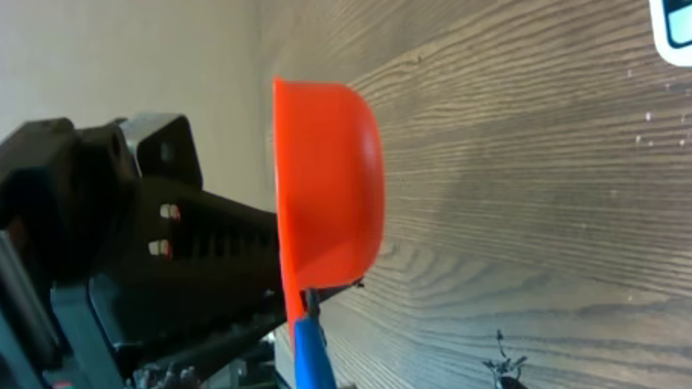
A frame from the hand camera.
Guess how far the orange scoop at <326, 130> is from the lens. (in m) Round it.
0.13 metres
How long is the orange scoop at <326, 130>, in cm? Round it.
6 centimetres
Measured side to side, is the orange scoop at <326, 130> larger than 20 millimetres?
Yes
